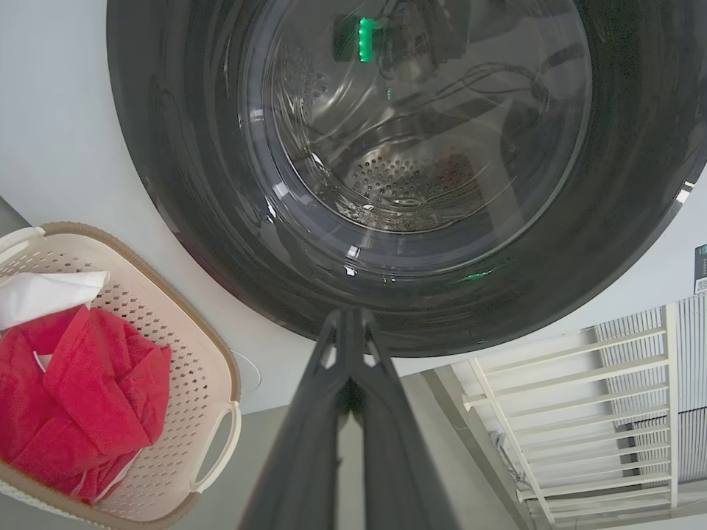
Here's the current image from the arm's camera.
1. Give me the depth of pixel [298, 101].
~359 millimetres
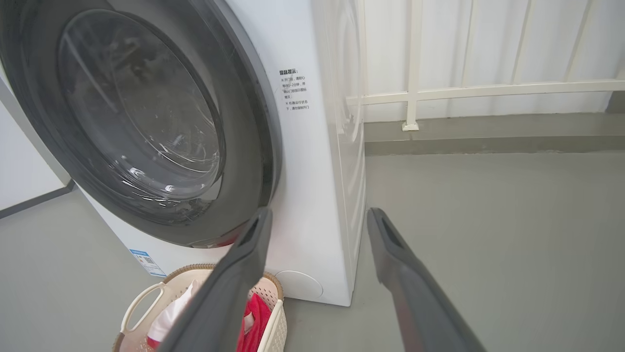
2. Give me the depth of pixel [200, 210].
~438 millimetres
